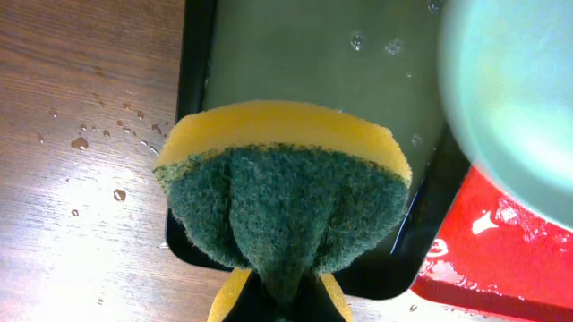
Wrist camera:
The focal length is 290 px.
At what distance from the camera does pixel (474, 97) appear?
19.1 centimetres

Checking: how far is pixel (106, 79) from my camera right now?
21.1 centimetres

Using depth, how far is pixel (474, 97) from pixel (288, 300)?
19.2 centimetres

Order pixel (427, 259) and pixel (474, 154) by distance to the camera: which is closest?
pixel (474, 154)

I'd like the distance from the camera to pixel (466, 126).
19.5 centimetres

